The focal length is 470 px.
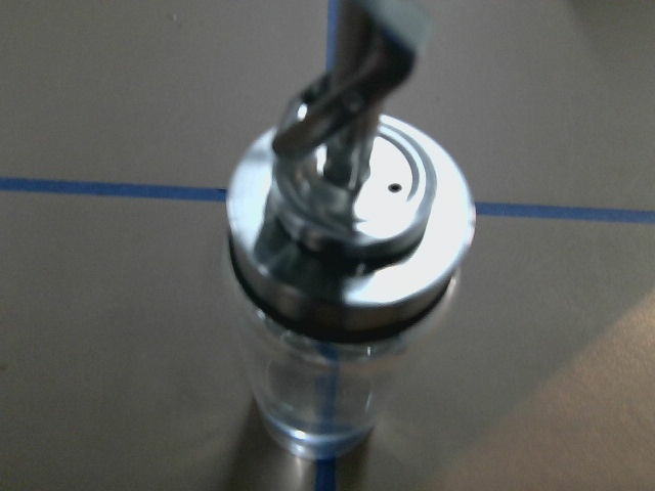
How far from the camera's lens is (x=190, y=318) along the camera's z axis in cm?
25.3

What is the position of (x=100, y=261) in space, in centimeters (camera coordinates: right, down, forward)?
(-12.8, 1.0, 26.6)

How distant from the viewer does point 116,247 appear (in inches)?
10.66

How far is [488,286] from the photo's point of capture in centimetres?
27.8

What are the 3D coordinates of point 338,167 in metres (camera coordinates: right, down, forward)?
(0.002, -0.015, 0.095)

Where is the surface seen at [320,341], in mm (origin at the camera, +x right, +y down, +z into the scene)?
(-2, 21, 101)

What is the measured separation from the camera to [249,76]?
35.2 centimetres

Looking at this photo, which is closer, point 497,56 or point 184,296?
point 184,296

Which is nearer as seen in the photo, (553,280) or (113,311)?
(113,311)

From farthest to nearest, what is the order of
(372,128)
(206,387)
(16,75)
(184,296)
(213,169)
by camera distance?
(16,75) > (213,169) > (184,296) > (206,387) > (372,128)

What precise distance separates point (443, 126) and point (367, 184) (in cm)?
26.6

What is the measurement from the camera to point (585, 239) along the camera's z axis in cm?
30.1

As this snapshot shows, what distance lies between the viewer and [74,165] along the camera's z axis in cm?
29.8

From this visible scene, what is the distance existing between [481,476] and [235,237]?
7.59 inches

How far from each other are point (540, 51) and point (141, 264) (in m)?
0.356

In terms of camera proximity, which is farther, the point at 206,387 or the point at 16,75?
the point at 16,75

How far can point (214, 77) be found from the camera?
348 millimetres

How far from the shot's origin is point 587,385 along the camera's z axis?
0.252 metres

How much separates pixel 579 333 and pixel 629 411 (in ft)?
0.148

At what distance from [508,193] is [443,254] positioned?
239 mm

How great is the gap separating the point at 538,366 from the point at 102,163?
0.286 meters

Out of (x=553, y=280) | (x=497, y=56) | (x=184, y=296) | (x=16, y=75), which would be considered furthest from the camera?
(x=497, y=56)

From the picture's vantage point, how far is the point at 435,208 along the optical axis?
0.102 metres
